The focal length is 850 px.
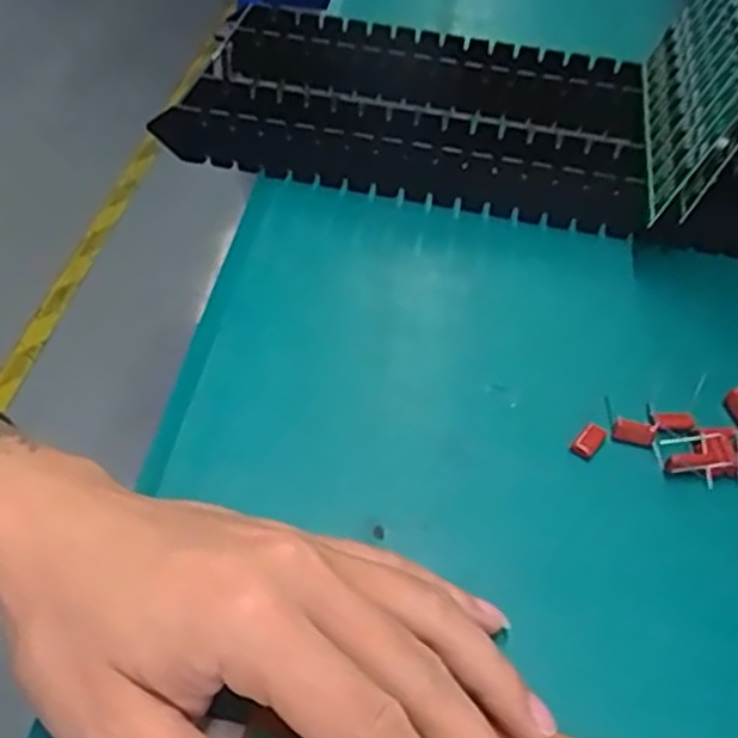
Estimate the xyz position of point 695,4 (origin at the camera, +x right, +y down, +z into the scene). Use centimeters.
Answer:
(17.9, -20.0, 48.2)

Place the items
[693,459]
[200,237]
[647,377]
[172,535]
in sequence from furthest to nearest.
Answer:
[200,237]
[647,377]
[693,459]
[172,535]

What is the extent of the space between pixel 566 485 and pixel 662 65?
0.278 metres

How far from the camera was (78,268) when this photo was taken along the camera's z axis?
1523 millimetres

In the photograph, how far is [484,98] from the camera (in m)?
0.485

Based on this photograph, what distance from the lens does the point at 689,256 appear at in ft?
1.463

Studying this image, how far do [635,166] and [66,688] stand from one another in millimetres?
363

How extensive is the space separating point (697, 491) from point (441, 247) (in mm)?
171

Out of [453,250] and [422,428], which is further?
[453,250]

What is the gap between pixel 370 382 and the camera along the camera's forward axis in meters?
0.360

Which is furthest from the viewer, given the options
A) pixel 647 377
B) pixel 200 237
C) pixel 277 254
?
pixel 200 237

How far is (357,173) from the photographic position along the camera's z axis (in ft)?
1.485

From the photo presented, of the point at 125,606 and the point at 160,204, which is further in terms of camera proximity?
the point at 160,204

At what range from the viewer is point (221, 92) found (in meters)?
0.463

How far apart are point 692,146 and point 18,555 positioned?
1.080 feet

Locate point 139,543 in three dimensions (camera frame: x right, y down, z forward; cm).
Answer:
(-6.5, 4.9, 23.7)

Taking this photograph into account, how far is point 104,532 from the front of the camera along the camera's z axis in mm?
244

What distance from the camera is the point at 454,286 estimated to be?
407mm

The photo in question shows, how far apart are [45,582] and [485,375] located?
7.78 inches

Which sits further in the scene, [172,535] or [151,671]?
[172,535]

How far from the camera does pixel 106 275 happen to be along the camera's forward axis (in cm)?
169.7

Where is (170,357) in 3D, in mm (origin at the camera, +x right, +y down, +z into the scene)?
(-392, -22, 1669)

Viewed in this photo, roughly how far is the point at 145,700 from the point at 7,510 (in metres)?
0.076
